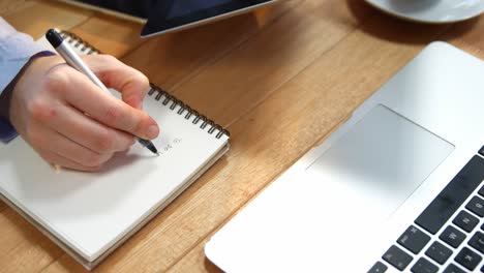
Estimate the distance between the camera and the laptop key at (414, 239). approx. 57.0 cm
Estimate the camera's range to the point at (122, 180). approx. 61.3 cm
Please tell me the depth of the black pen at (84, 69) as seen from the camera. approx. 61.2 cm
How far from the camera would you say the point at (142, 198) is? approx. 60.3 cm
